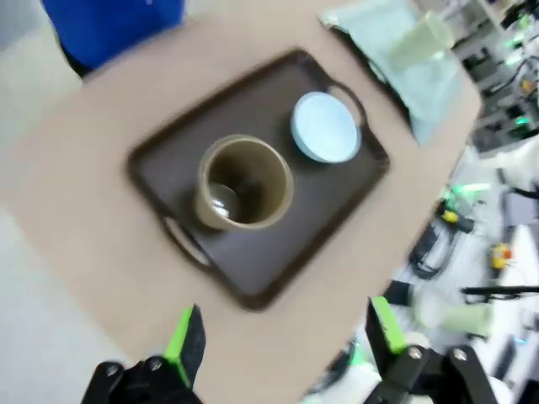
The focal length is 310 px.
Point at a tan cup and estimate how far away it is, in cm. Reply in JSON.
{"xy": [246, 183], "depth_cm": 40.3}
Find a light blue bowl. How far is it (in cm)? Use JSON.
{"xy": [326, 135], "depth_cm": 45.9}
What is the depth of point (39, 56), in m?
1.093
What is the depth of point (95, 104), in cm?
38.8
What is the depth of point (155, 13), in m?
0.429
